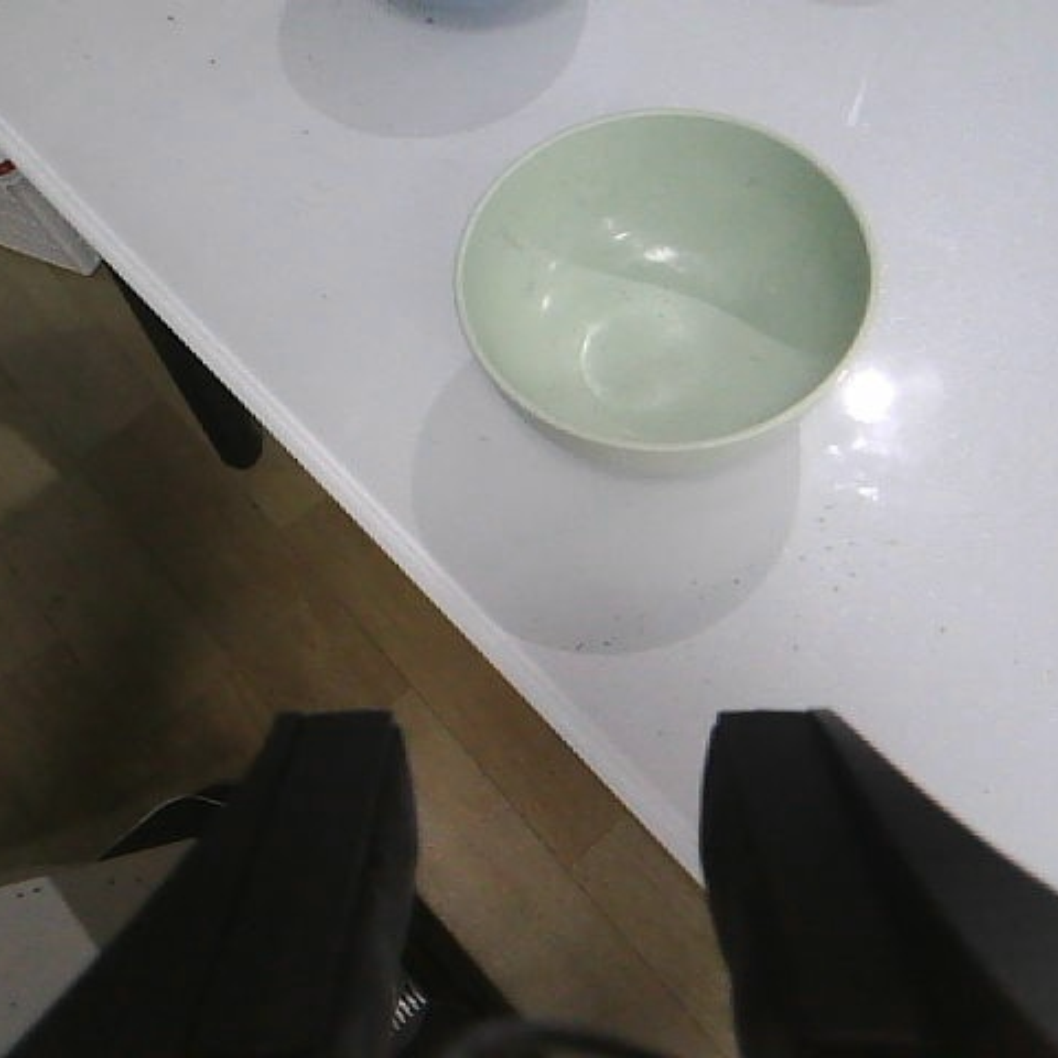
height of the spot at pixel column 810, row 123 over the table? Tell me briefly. Its height is 0.0 inches.
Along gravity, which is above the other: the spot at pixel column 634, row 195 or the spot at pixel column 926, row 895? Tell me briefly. It's the spot at pixel column 926, row 895.
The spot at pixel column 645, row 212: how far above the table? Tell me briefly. It's 1.2 inches up.
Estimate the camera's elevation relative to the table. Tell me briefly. It's 13.5 inches up.
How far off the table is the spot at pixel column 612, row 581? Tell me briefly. It's 0.0 inches up.
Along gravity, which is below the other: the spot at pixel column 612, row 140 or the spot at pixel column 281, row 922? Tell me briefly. The spot at pixel column 612, row 140 is lower.
